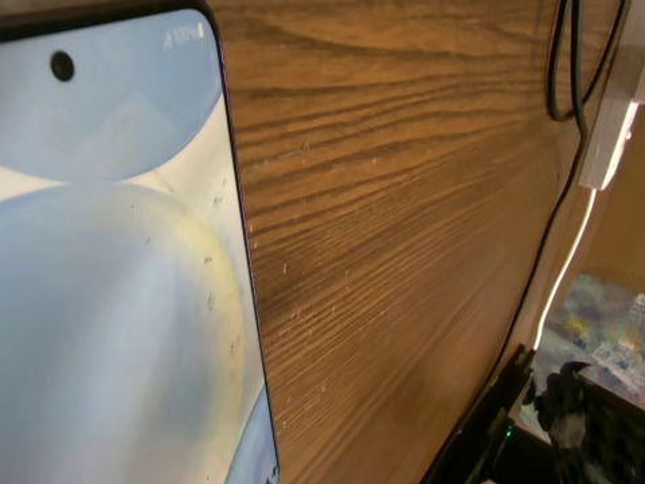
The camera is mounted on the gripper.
Input: Report the point-to-point distance between point [7, 269] and point [343, 113]. Use inches.
Output: 3.6
Input: how far between point [367, 398] and point [602, 46]
Use inches.
Output: 13.2
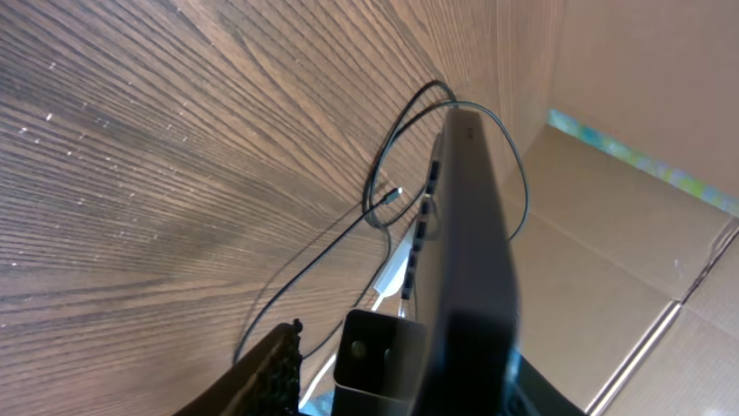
Input: Report the point-to-point distance between point [282, 80] and point [524, 120]. Use inches.
Output: 25.4
Input: how far between point [719, 286] and point [580, 247]
Use inches.
Output: 10.2
